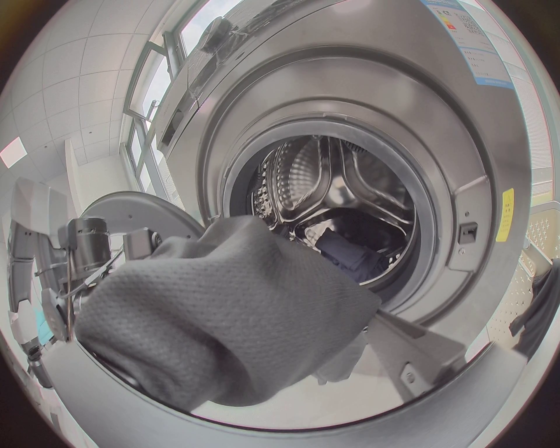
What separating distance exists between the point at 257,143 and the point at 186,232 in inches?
8.34

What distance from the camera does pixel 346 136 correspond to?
118 mm

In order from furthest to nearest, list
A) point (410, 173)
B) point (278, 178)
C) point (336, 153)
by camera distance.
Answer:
point (278, 178) → point (336, 153) → point (410, 173)

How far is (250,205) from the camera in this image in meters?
0.313

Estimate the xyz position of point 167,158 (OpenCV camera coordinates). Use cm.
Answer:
(-26.8, -15.4, 29.2)

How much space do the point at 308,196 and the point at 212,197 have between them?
0.304 metres

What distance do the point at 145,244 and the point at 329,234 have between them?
0.393 metres

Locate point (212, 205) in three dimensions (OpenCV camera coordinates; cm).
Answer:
(-13.3, -3.6, 28.0)

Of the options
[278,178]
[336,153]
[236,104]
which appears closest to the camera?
[236,104]

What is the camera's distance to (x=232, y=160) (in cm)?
19.9

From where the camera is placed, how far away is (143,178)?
2310 millimetres

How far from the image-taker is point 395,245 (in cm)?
39.8

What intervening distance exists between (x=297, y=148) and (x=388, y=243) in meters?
0.416

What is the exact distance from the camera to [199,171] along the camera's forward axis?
24.8 centimetres

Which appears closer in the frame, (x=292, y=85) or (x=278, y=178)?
(x=292, y=85)

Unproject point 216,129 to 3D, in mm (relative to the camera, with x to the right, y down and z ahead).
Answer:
(-94, -140, 192)

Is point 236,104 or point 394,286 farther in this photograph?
point 394,286

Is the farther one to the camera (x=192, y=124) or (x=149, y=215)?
(x=149, y=215)

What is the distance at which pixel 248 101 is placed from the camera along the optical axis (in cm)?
15.2

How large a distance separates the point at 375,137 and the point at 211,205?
285 millimetres

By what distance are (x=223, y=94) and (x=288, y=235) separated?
0.483 metres

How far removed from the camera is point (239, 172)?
0.202m

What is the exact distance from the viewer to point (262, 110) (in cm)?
15.2
